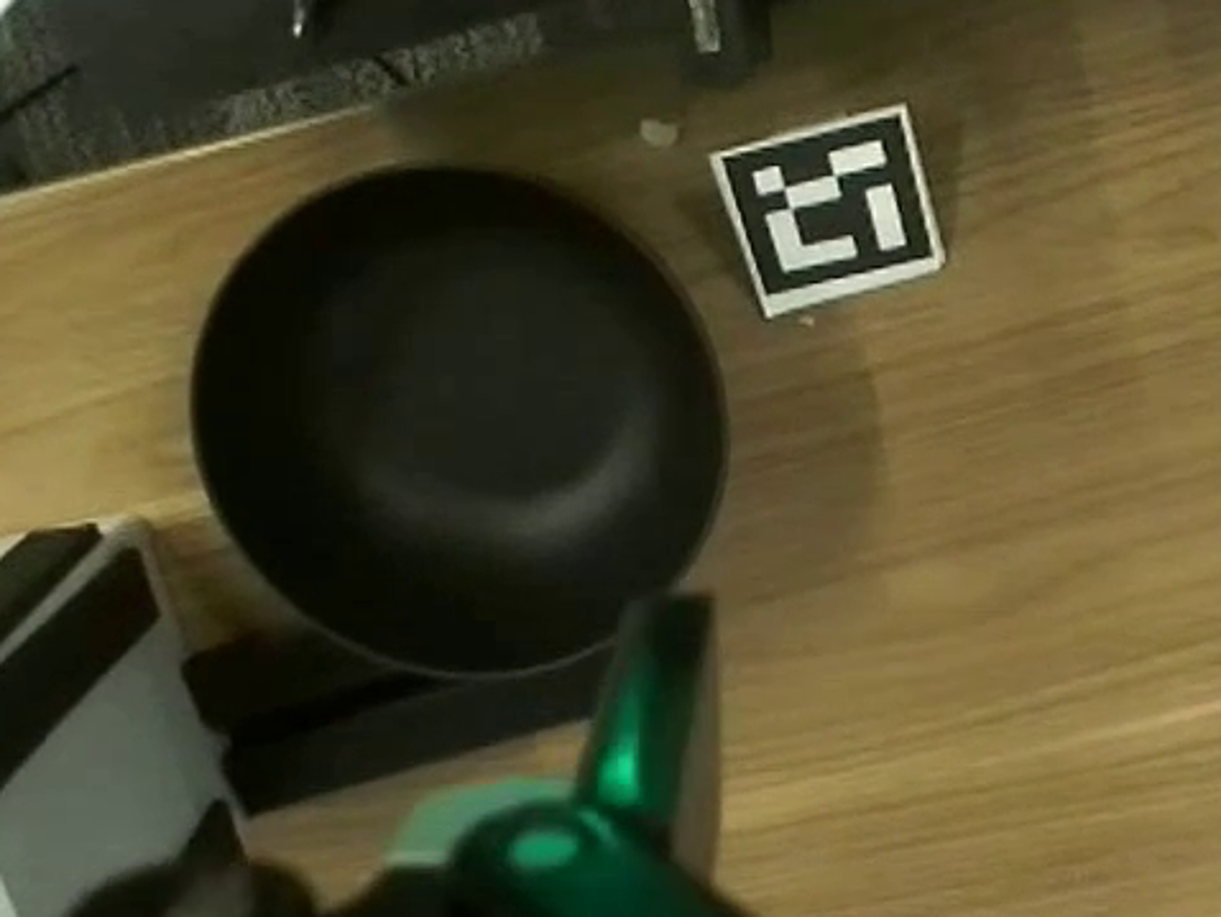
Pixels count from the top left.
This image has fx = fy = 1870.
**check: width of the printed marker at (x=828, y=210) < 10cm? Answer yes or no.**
yes

